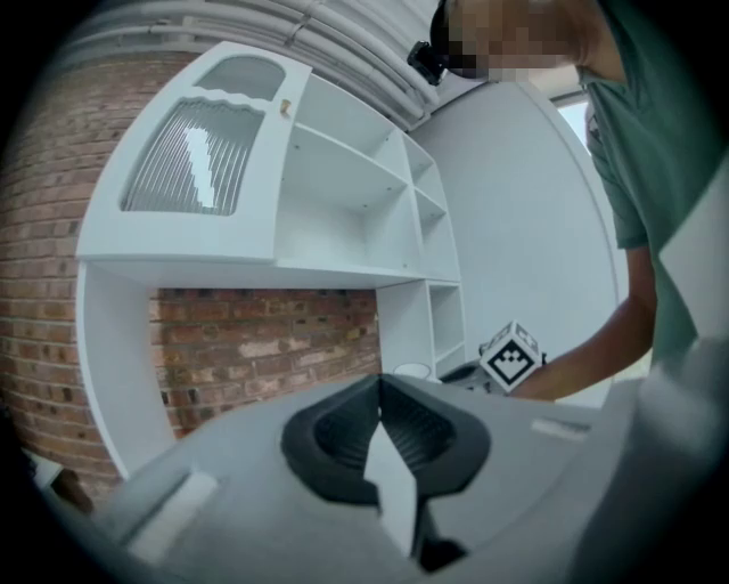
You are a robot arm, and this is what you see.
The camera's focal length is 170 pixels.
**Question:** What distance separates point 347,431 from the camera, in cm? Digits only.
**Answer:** 7.4

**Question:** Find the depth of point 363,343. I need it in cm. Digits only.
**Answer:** 73.7

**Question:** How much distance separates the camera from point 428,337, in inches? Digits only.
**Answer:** 20.2

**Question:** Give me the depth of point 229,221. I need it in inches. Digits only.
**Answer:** 7.4

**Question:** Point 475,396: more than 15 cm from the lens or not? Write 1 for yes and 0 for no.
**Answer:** 0

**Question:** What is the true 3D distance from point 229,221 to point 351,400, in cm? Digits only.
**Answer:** 26.0

